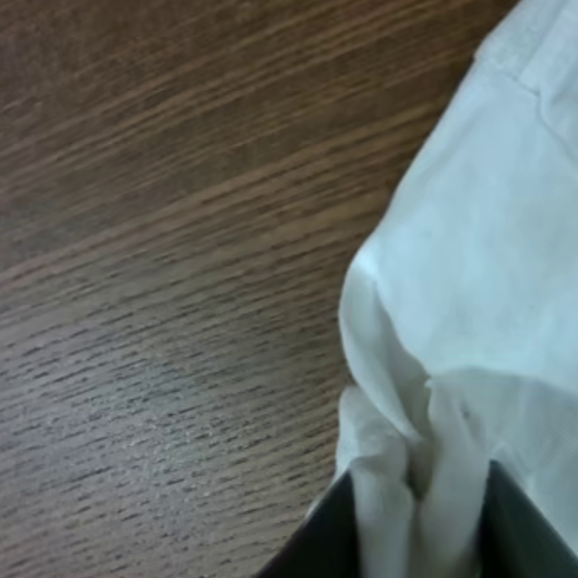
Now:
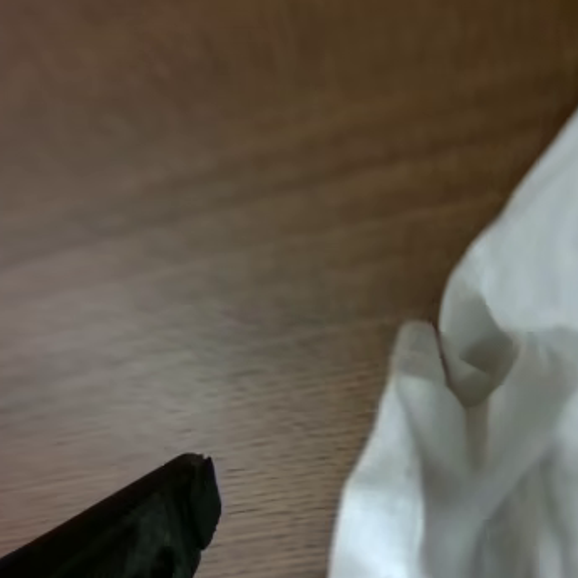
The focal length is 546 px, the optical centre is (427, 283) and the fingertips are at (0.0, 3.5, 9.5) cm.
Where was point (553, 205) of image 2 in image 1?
[453, 195]
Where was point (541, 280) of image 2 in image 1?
[445, 298]
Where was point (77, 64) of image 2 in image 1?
out of view
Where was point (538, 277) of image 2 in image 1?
[443, 296]
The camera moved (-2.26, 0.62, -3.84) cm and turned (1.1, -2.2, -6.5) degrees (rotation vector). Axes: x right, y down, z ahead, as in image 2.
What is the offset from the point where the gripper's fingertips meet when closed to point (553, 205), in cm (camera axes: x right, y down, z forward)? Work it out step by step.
Match in image 1: (453, 195)
Lens distortion: small
Without the rotation = (453, 195) rotated by (-1.1, 2.2, 6.5) degrees = (483, 210)
Disparity in x = 483 - 553 = -70 px
Pixels from centre = 483 - 427 = 56 px
Depth = (focal length * move right - pixels from centre * move ahead) / disparity = (546 * (-2.26) - 56 * (-3.84)) / (-70) = (-1233.96 - (-215.04)) / (-70) = -1018.92 / (-70) = 14.6 cm
Right of the camera = (x - centre x) * depth / focal length = (553 - 427) * 14.6 / 546 = 3.4 cm
Down from the camera = (y - centre y) * depth / focal length = (205 - 283) * 14.6 / 546 = -2.1 cm
From the fingertips = (right, down, depth) - fingertips = (3.4, -2.1, 14.6) - (0.0, 3.5, 9.5) = (3.4, -5.6, 5.1) cm
Would the fingertips close on that exact spot? no
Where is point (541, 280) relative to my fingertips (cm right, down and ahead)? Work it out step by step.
Match in image 1: (445, 298)
Lens distortion: small
Without the rotation = (445, 298) rotated by (-1.1, 2.2, 6.5) degrees = (464, 312)
Disparity in x = 464 - 541 = -77 px
Pixels from centre = 464 - 427 = 37 px
Depth = (focal length * move right - pixels from centre * move ahead) / disparity = (546 * (-2.26) - 37 * (-3.84)) / (-77) = (-1233.96 - (-142.08)) / (-77) = -1091.88 / (-77) = 14.2 cm
Right of the camera = (x - centre x) * depth / focal length = (541 - 427) * 14.2 / 546 = 3.0 cm
Down from the camera = (y - centre y) * depth / focal length = (280 - 283) * 14.2 / 546 = -0.1 cm
From the fingertips = (right, down, depth) - fingertips = (3.0, -0.1, 14.2) - (0.0, 3.5, 9.5) = (3.0, -3.6, 4.7) cm
Would the fingertips close on that exact spot? no
